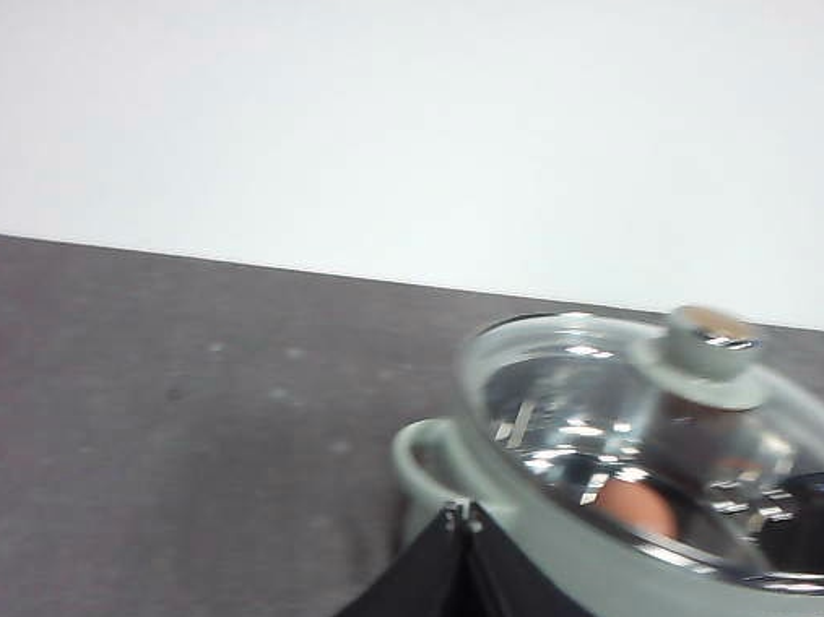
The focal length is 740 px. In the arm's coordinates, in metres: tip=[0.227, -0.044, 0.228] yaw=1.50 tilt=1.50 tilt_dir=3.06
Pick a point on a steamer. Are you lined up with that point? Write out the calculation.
Steamer: pixel (613, 572)
Going straight down, the gripper lands: below the image
Offset right in the image ≈ 0.082 m
Offset up in the image ≈ 0.120 m
Image right, in the arm's axes = (cos(yaw), sin(yaw)) = (cos(1.50), sin(1.50)) = (0.071, 0.997)
Image up, in the arm's axes = (-sin(yaw), cos(yaw)) = (-0.997, 0.071)
Move = offset right * image right + offset up * image up = 0.082 * (0.071, 0.997) + 0.120 * (-0.997, 0.071) = (-0.114, 0.090) m
Goal = tip + move = (0.227, -0.044) + (-0.114, 0.090) = (0.113, 0.046) m
Distance to move = sqrt((-0.114)^2 + 0.090^2) = 0.145 m
Lined up (within 0.02 m)? 0.145 >= 0.02, so no
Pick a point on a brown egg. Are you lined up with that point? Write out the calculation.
Brown egg: pixel (636, 505)
Going straight down, the gripper lands: below the image
Offset right in the image ≈ 0.125 m
Offset up in the image ≈ 0.223 m
Image right, in the arm's axes = (cos(yaw), sin(yaw)) = (cos(1.50), sin(1.50)) = (0.071, 0.997)
Image up, in the arm's axes = (-sin(yaw), cos(yaw)) = (-0.997, 0.071)
Move = offset right * image right + offset up * image up = 0.125 * (0.071, 0.997) + 0.223 * (-0.997, 0.071) = (-0.213, 0.140) m
Goal = tip + move = (0.227, -0.044) + (-0.213, 0.140) = (0.014, 0.096) m
Distance to move = sqrt((-0.213)^2 + 0.140^2) = 0.255 m
Lined up (within 0.02 m)? 0.255 >= 0.02, so no
